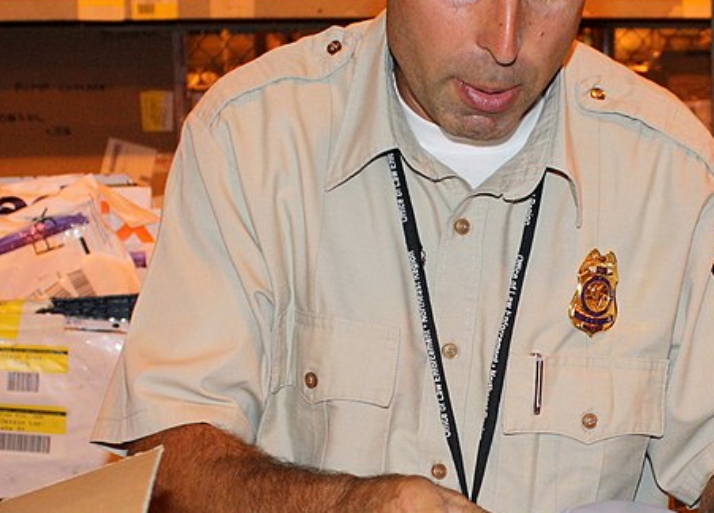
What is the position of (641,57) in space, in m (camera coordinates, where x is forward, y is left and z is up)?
(3.60, -0.84, 0.58)

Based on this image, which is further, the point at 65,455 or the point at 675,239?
the point at 65,455

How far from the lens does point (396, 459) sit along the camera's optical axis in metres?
1.20

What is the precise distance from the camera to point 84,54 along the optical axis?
330cm

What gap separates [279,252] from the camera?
122 cm

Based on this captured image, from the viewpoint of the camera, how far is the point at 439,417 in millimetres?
1192

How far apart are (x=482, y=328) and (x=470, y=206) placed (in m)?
0.12

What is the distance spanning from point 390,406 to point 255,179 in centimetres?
26

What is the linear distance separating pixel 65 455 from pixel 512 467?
26.3 inches

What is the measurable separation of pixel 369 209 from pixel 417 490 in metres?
0.43

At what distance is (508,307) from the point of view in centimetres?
120

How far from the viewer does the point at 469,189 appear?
1.23 m

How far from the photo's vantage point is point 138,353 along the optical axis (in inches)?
45.8

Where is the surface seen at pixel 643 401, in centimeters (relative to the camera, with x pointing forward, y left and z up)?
(121, -29, -14)

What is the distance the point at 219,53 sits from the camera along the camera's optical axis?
11.1ft

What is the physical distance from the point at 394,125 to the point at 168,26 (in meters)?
2.12

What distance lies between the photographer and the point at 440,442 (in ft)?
3.92

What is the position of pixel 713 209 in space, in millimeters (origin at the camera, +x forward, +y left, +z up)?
(1244, -364, 48)

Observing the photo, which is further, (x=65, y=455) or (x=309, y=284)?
(x=65, y=455)

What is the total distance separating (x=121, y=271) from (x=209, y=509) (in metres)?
0.66

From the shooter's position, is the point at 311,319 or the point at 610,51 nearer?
the point at 311,319

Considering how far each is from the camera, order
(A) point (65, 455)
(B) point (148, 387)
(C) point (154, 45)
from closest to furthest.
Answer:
(B) point (148, 387), (A) point (65, 455), (C) point (154, 45)

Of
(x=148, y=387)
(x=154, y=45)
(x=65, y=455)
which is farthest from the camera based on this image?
(x=154, y=45)
